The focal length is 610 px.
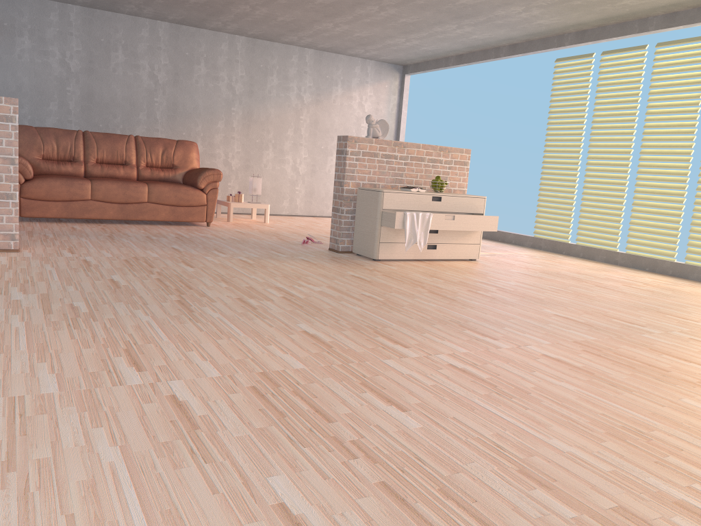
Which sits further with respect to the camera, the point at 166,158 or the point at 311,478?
the point at 166,158

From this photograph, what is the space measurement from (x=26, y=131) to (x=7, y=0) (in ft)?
5.84

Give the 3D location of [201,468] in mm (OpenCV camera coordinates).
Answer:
(-366, 504, 1492)

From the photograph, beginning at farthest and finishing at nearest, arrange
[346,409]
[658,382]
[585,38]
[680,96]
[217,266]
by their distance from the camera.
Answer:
[585,38], [680,96], [217,266], [658,382], [346,409]

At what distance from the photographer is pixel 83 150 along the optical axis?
677cm

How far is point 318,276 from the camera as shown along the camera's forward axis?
4.27 metres

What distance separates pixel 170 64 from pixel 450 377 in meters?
7.03

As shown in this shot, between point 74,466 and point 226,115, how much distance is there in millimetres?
7562

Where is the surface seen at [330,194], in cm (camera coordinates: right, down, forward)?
(-32, -106, 948)

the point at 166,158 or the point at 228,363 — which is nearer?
the point at 228,363

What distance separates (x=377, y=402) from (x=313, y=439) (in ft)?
1.20

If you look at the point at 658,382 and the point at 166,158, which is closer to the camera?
the point at 658,382

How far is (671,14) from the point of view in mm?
5774

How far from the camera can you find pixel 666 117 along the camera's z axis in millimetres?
5871

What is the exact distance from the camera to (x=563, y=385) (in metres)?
2.34

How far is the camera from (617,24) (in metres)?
6.30

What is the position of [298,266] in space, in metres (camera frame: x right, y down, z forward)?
(-0.40, 0.02, 4.64)

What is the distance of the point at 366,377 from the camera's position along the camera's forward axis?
2245 mm

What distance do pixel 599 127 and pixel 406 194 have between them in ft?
8.81

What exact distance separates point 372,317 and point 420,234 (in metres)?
2.06

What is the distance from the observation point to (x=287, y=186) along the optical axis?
9.11m

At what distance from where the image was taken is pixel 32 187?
5.93 m

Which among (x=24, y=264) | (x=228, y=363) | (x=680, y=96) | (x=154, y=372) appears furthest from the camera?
(x=680, y=96)
